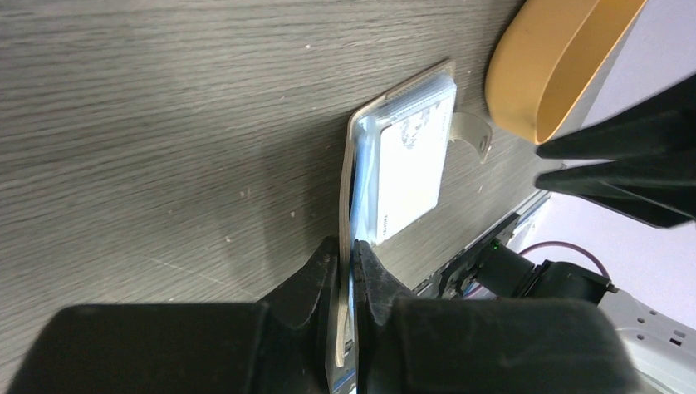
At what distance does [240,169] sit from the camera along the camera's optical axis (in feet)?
0.46

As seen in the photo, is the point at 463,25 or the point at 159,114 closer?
the point at 159,114

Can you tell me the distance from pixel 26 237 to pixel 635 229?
0.79 meters

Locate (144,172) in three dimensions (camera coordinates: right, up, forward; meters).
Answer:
(-0.065, 0.008, 0.114)

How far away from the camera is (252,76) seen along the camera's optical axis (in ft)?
0.41

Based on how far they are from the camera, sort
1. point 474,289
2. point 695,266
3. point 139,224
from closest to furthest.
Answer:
point 139,224
point 474,289
point 695,266

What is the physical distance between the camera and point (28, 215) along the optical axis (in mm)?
97

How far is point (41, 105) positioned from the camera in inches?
3.46

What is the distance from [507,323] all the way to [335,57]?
134 mm

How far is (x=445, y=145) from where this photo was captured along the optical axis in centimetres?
22.6

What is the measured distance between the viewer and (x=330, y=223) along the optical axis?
203mm

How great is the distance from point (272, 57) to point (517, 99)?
17.5 centimetres

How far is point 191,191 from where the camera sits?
130mm

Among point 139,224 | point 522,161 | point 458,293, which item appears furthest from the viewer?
point 458,293

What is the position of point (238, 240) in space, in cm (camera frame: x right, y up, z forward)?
(-4.8, -1.9, 15.9)

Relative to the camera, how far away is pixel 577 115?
1.738 feet

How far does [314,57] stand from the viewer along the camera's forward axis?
139mm

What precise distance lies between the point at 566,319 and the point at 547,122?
301 millimetres

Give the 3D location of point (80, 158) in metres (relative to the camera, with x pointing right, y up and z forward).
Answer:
(-0.074, 0.011, 0.099)

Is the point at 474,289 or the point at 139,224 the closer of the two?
the point at 139,224

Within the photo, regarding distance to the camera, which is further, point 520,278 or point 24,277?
point 520,278

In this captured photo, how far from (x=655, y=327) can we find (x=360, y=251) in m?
0.41

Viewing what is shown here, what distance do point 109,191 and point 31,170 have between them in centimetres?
2.0
